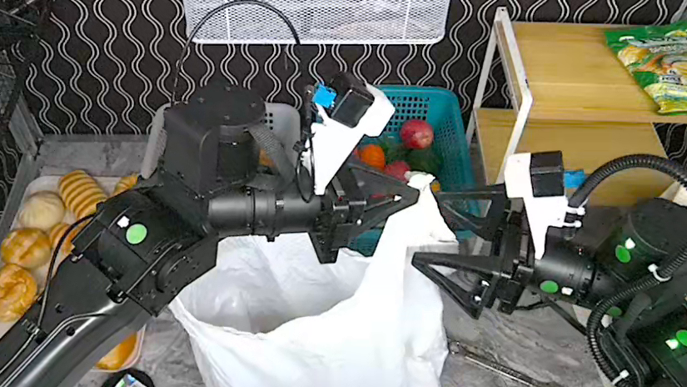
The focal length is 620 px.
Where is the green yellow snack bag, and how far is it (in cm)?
(680, 74), 80.1 cm
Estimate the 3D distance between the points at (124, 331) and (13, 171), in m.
0.909
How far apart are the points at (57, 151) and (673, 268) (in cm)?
108.7
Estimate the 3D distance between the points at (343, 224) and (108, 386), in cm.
55.8
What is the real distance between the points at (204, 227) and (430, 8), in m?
0.583
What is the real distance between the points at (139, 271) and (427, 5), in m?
0.636
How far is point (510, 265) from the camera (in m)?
0.544
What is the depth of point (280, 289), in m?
0.839
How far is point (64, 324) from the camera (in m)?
0.422
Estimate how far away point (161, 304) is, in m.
0.466
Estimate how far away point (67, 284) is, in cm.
43.4
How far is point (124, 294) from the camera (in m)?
0.424
